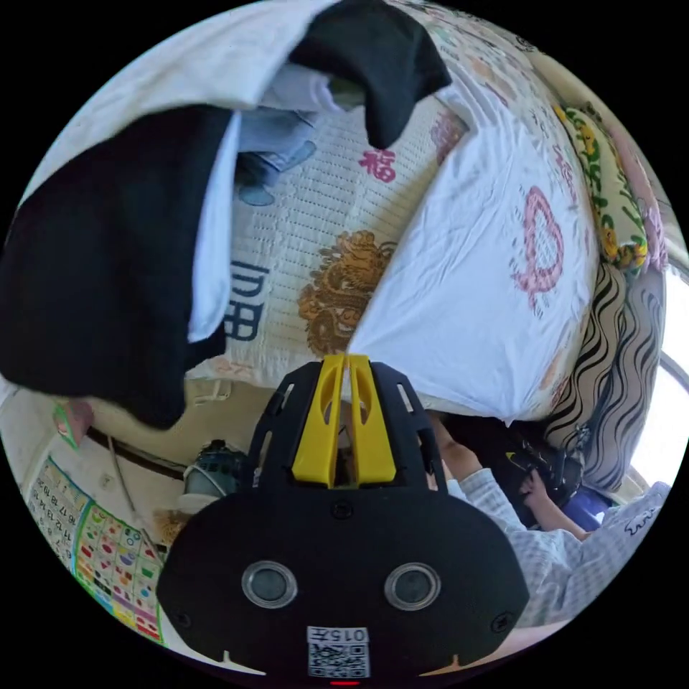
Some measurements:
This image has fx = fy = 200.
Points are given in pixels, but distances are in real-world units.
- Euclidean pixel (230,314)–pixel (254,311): 2.6 cm
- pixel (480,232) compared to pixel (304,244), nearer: Pixel (304,244)
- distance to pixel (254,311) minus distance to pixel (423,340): -6.7 cm
